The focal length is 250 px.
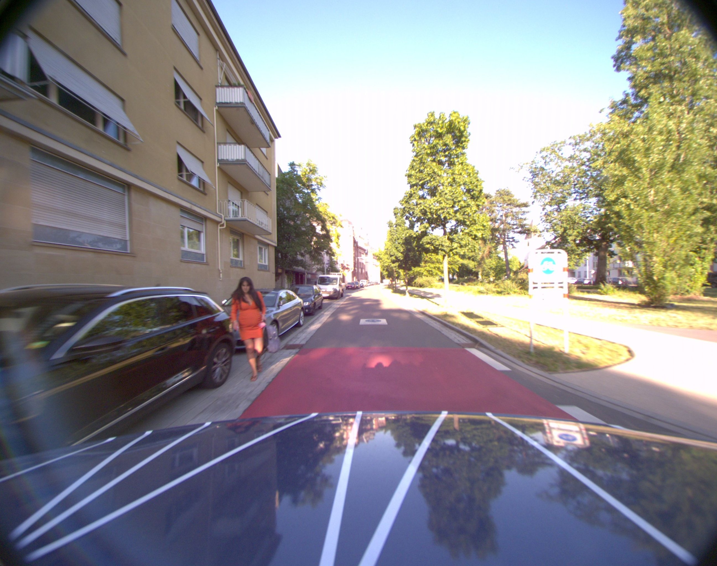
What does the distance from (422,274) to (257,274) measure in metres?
36.0

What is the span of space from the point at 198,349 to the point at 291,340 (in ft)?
11.5

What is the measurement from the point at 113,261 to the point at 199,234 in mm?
4628

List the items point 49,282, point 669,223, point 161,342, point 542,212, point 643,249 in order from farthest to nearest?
1. point 542,212
2. point 643,249
3. point 669,223
4. point 49,282
5. point 161,342

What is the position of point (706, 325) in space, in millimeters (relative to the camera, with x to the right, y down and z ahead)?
(9773, 1125, 7095)

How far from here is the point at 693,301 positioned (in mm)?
12401

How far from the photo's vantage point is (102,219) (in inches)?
278

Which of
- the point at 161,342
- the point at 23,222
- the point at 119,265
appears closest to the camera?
the point at 161,342

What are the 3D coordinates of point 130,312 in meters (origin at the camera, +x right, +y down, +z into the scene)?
(-2.41, 0.28, 2.65)

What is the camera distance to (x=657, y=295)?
993cm

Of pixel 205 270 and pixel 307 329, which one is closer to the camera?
pixel 307 329

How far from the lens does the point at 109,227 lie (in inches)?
285

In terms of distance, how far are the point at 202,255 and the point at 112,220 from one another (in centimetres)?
423

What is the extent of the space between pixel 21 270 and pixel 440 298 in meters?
20.3

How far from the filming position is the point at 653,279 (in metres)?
10.1

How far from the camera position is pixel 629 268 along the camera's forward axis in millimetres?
10692

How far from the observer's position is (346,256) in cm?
7413

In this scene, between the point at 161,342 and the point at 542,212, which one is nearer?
the point at 161,342

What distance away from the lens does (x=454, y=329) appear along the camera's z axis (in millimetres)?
8351

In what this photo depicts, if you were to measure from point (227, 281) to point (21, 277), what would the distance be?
27.0 ft

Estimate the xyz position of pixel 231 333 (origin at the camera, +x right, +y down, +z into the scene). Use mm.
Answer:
(-2011, 740, 3933)

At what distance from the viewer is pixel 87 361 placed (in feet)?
6.59

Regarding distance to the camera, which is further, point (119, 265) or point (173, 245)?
point (173, 245)
